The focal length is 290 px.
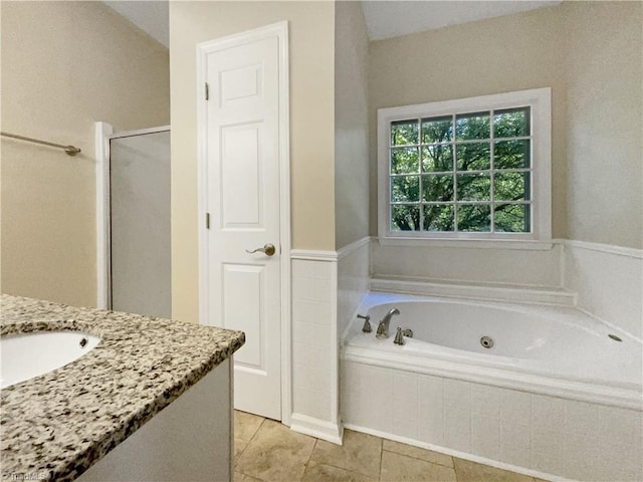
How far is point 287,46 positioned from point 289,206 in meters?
0.81

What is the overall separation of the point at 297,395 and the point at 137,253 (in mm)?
1519

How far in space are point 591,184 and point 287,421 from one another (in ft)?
7.40

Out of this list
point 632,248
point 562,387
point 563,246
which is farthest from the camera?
point 563,246

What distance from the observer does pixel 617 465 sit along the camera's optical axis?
1130mm

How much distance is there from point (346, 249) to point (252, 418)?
1072 mm

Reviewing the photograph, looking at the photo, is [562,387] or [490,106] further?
[490,106]

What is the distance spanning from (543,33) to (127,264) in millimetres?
3427

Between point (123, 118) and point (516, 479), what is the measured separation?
3256 millimetres

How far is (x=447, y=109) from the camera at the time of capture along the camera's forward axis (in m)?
2.24

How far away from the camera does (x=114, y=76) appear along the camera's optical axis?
85.4 inches

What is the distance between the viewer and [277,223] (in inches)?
59.2

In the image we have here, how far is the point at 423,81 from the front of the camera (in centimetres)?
229

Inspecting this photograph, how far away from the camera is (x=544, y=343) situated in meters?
1.79

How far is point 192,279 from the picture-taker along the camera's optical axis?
169 centimetres

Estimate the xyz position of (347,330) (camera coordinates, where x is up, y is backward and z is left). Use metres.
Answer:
(-0.52, -1.65, -0.15)

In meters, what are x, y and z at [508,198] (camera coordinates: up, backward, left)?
(0.33, -2.22, -1.46)

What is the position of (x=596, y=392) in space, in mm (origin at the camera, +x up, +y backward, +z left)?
(-610, -1151, -1109)

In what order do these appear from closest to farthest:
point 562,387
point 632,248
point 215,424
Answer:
1. point 215,424
2. point 562,387
3. point 632,248

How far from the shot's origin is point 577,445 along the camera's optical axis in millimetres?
1175

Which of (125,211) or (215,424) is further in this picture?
(125,211)

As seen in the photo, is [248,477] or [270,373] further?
[270,373]

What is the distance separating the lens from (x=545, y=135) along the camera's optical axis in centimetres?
205
